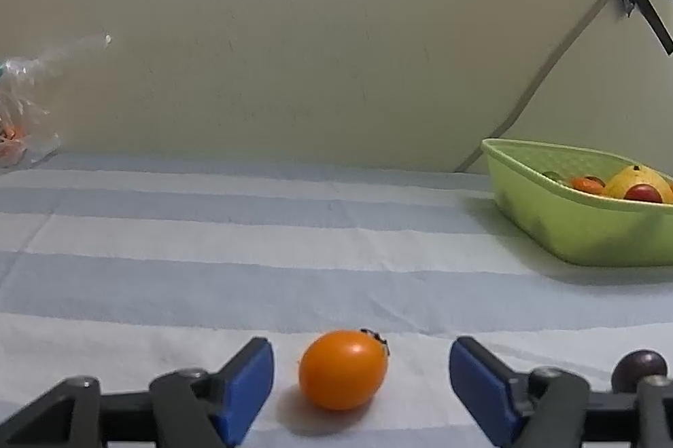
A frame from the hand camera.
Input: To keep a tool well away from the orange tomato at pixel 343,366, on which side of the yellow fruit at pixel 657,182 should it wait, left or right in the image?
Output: right
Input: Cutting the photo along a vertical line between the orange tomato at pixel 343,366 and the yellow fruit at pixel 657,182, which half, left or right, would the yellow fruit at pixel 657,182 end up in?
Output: right
